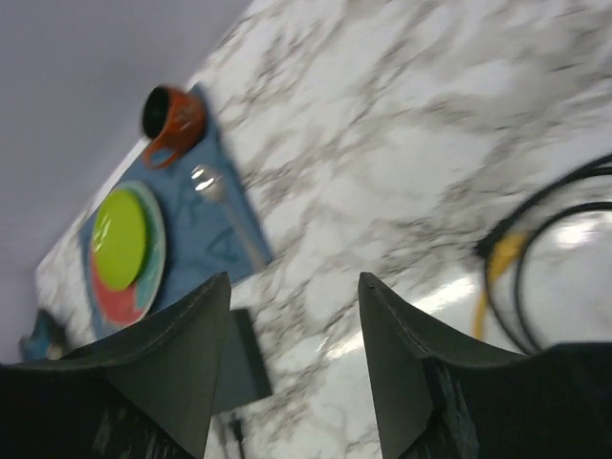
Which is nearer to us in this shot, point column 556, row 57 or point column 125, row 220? point column 556, row 57
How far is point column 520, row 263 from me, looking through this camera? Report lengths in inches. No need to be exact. 11 in
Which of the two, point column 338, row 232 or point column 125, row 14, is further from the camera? point column 125, row 14
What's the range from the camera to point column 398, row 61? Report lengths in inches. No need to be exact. 14 in
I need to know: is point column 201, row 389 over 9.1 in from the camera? no
